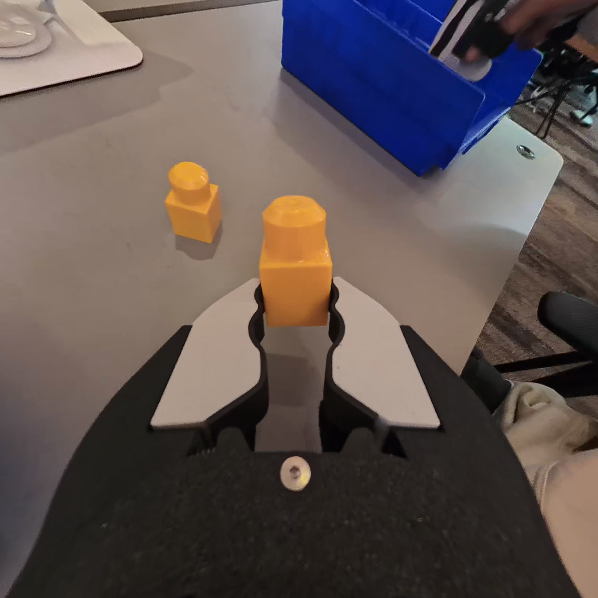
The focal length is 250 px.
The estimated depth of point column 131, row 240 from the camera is 0.208 m.
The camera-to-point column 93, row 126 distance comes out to 0.247 m.
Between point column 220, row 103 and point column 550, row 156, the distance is 0.556 m.
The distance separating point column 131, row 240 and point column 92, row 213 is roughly 0.041 m.
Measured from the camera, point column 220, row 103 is 0.305 m away.
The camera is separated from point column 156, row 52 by 0.317 m.
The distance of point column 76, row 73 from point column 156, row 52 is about 0.105 m.
